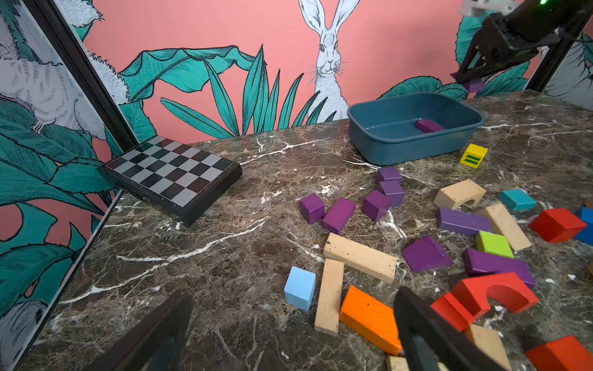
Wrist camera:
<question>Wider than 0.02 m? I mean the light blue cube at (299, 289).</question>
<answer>yes</answer>
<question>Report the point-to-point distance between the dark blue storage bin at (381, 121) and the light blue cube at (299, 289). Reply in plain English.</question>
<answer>The distance separating the dark blue storage bin at (381, 121) and the light blue cube at (299, 289) is roughly 0.438 m.</answer>
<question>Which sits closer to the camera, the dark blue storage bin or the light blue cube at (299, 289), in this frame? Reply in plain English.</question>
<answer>Between the light blue cube at (299, 289) and the dark blue storage bin, the nearer to the camera turns out to be the light blue cube.</answer>
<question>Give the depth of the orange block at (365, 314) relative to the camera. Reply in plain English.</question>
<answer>The orange block at (365, 314) appears at a camera distance of 0.208 m.</answer>
